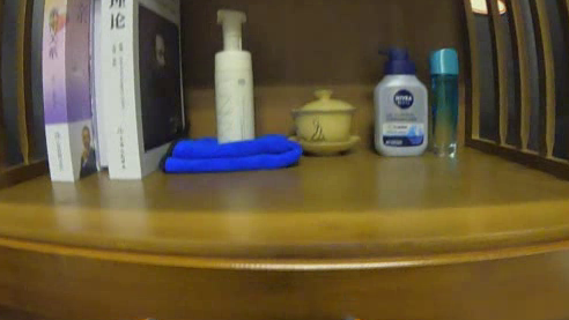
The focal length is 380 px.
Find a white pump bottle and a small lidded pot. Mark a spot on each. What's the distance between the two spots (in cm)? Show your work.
White pump bottle: pixel (234, 81), depth ≈ 40.9 cm
Small lidded pot: pixel (325, 121), depth ≈ 41.0 cm
Difference across the image ≈ 11.4 cm
Depth difference = 41.0 − 40.9 = 0.1 cm
Distance = √(difference across the image² + depth difference²) = √(11.4² + 0.1²) = 11.4 cm
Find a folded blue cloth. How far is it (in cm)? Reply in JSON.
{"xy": [234, 149], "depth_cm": 36.6}
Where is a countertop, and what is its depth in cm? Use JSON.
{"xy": [307, 207], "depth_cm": 23.5}
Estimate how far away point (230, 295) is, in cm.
16.5
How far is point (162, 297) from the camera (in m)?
0.170
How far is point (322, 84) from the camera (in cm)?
49.2
